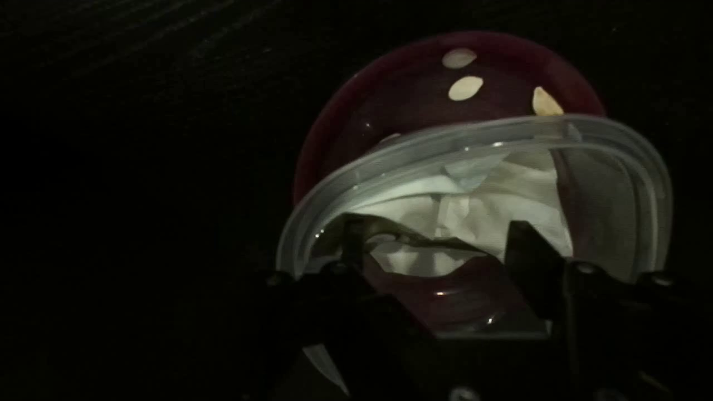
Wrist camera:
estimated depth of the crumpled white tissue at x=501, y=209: 21.5 centimetres
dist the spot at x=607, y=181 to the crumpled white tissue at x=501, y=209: 5.2 centimetres
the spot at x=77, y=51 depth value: 21.7 centimetres
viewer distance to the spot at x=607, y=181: 17.8 centimetres
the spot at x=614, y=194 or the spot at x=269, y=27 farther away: the spot at x=269, y=27
